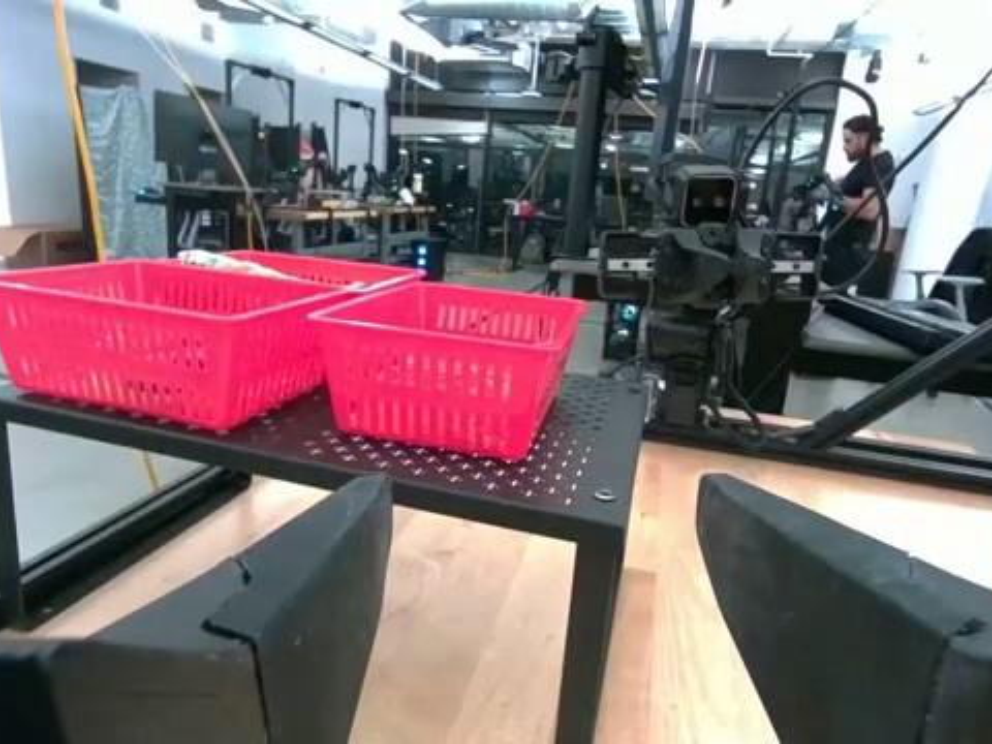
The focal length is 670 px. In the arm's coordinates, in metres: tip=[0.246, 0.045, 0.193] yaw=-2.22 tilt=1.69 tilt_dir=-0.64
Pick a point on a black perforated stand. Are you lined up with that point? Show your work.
Black perforated stand: at (554, 494)
Going straight down, the gripper lands: below the picture
Error right in the picture: about 0.021 m
Error up in the picture: about 0.149 m
Picture right, in the arm's axes = (cos(yaw), sin(yaw)) = (cos(-2.22), sin(-2.22)) = (-0.605, -0.797)
Picture up, in the arm's axes = (-sin(yaw), cos(yaw)) = (0.797, -0.605)
Move = error right * picture right + error up * picture up = 0.021 * (-0.605, -0.797) + 0.149 * (0.797, -0.605) = (0.106, -0.107) m
Goal = tip + move = (0.246, 0.045) + (0.106, -0.107) = (0.352, -0.062) m
Distance to move = sqrt(0.106^2 + (-0.107)^2) = 0.151 m
Lined up (within 0.02 m)? 0.151 >= 0.02, so no
